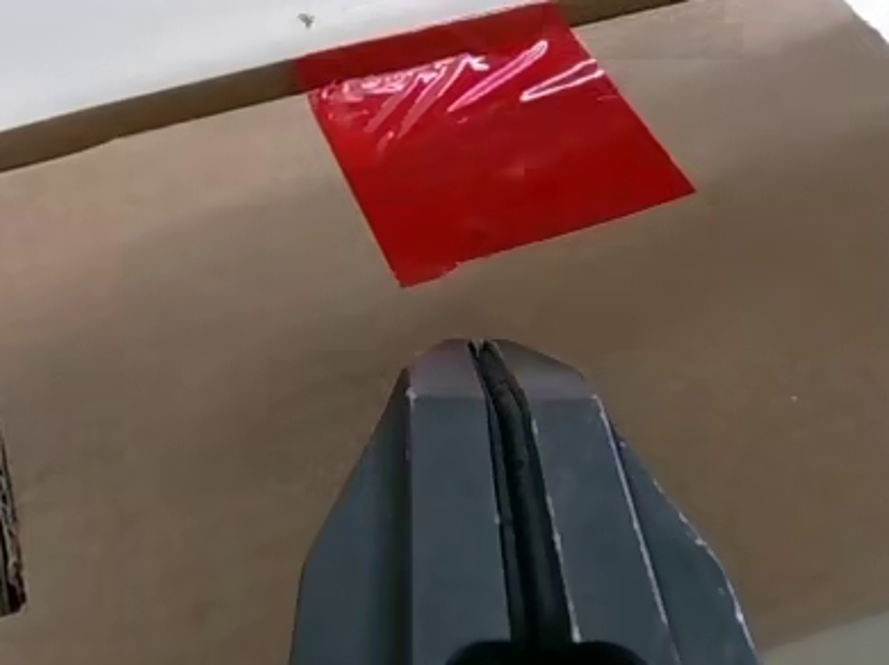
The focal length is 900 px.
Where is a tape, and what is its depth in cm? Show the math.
Position in the image: (495, 140)
Endpoints: (344, 177), (617, 88)
Size in pixels = sqrt((617 - 344)^2 + (177 - 88)^2) = 287 px
Physical size: about 4.7 cm
Depth = focal length * physical size / size in pixels = 900 * 4.7 / 287 = 14.7 cm
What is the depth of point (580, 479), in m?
0.068
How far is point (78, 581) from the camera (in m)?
0.097
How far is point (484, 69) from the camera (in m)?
0.148
